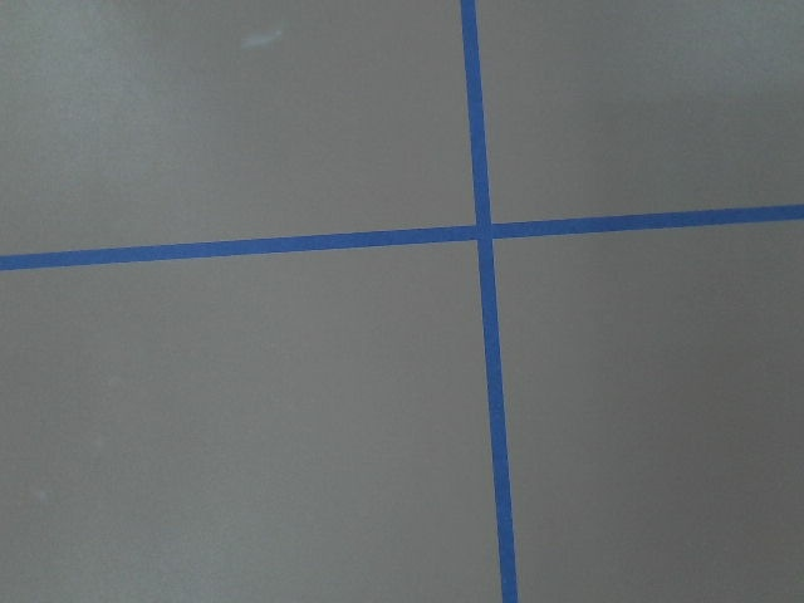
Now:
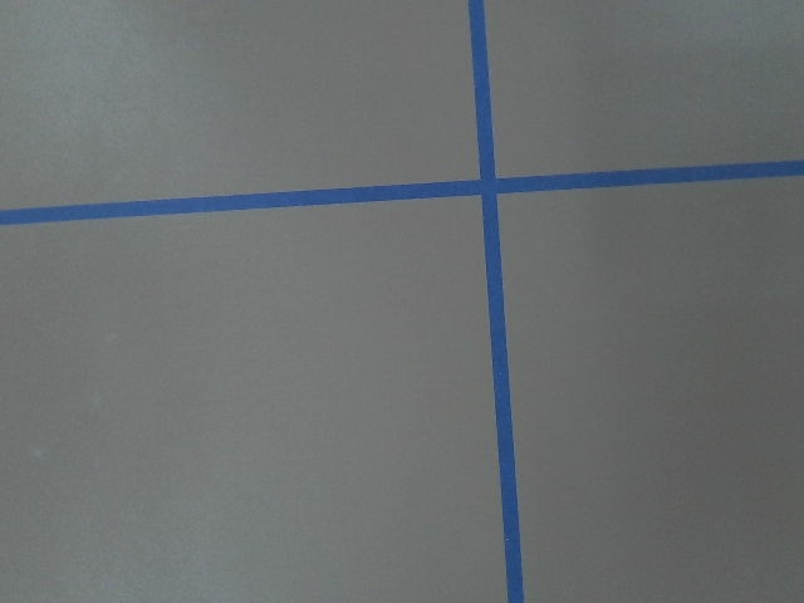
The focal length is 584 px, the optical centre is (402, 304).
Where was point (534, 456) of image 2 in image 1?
[530, 499]
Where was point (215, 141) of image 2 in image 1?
[216, 187]
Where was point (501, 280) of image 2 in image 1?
[497, 324]
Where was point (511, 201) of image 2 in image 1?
[507, 246]
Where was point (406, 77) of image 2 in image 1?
[403, 124]
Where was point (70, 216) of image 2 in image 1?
[74, 261]
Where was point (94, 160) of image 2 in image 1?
[98, 206]
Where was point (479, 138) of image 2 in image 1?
[475, 185]
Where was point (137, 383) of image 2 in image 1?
[139, 426]
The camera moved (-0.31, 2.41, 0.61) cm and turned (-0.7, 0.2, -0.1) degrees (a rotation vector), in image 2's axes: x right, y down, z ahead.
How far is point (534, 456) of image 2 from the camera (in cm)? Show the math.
Match in image 1: (530, 499)
Lens distortion: small
Corrected for the turn = (530, 499) rotated by (0.7, -0.2, 0.1) degrees = (527, 491)
Parallax in y = 491 - 456 = 35 px
Pixels from centre = 491 - 304 = 187 px
Depth = (focal length * move down - pixels from centre * move ahead) / parallax = (584 * 2.41 - 187 * 0.61) / 35 = (1407.44 - 114.07) / 35 = 1293.37 / 35 = 37.0 cm
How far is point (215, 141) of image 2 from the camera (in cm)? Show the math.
Match in image 1: (216, 187)
Lens distortion: small
Corrected for the turn = (216, 187) rotated by (0.7, -0.2, 0.1) degrees = (213, 179)
Parallax in y = 179 - 141 = 38 px
Pixels from centre = 179 - 304 = -125 px
Depth = (focal length * move down - pixels from centre * move ahead) / parallax = (584 * 2.41 - (-125) * 0.61) / 38 = (1407.44 - (-76.25)) / 38 = 1483.69 / 38 = 39.0 cm
